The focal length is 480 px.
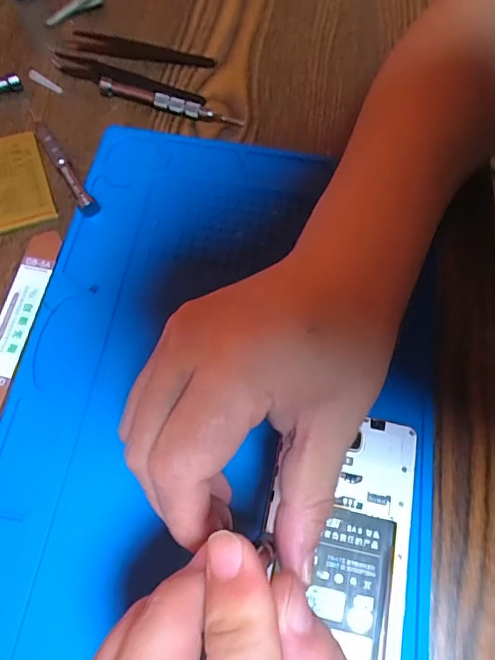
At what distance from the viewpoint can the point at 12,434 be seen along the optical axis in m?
0.255

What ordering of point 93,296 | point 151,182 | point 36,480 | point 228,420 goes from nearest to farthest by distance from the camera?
1. point 228,420
2. point 36,480
3. point 93,296
4. point 151,182

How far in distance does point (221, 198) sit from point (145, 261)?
0.066 meters

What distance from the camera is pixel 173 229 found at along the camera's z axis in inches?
12.09

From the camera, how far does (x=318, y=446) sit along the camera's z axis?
0.581 feet

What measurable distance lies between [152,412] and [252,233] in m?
0.171

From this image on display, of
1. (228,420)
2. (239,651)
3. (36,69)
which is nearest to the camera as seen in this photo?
(239,651)

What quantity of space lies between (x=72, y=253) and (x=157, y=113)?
12.6 centimetres

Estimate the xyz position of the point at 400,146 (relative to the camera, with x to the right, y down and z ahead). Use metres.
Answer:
(0.081, -0.097, 0.254)

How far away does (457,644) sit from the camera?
0.745 feet

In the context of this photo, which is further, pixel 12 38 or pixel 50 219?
pixel 12 38

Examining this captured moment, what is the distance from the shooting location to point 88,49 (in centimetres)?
36.5

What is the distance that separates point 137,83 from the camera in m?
0.342

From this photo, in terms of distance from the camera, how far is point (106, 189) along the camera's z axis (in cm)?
31.5

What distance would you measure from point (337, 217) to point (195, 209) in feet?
0.365

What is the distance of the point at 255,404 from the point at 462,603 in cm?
16.8

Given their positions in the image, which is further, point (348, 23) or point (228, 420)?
point (348, 23)

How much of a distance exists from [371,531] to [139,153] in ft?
0.887

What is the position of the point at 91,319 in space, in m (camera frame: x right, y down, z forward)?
(-0.092, -0.006, 0.282)

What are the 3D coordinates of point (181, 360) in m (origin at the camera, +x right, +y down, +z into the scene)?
(-0.023, 0.011, 0.168)

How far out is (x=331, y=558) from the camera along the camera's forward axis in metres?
0.232

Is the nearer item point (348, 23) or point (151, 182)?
point (151, 182)

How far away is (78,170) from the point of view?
1.050ft
